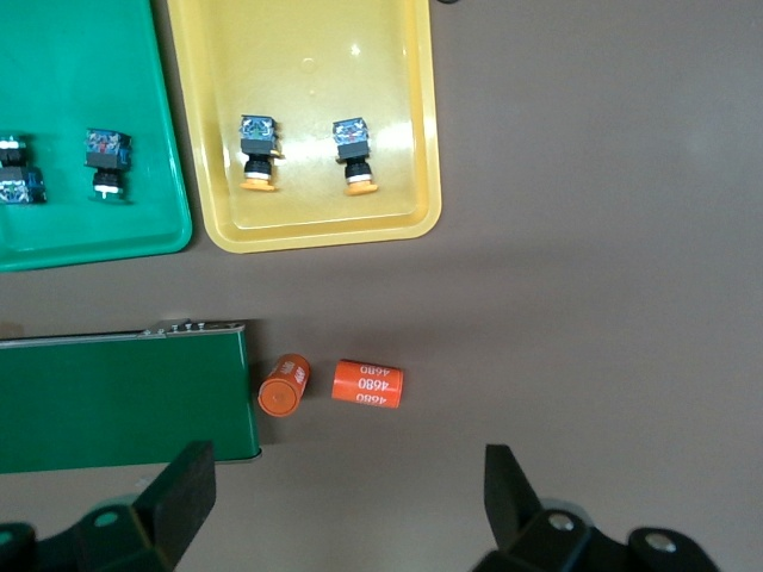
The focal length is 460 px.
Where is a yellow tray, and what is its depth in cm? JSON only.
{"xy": [311, 64], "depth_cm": 50.5}
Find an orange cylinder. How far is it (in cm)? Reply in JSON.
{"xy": [281, 390], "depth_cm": 47.5}
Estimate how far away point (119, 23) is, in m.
0.495
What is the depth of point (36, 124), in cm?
51.7
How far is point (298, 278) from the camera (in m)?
0.553
